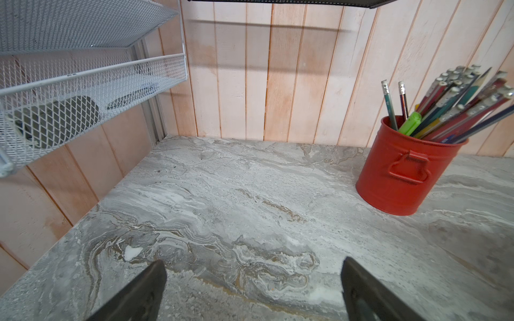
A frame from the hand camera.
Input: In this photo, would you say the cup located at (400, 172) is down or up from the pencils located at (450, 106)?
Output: down
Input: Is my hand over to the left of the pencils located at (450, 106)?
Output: Yes.
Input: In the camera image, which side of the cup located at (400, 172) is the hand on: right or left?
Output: left
